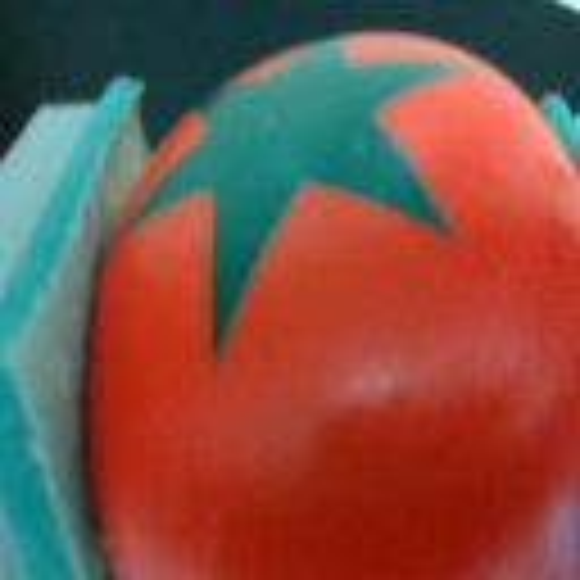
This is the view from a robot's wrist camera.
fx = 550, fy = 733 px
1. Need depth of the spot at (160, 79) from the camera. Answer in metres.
About 0.144 metres.
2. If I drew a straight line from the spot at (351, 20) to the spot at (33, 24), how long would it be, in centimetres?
About 8.0 centimetres.
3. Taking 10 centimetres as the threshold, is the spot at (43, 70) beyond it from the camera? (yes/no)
Yes.
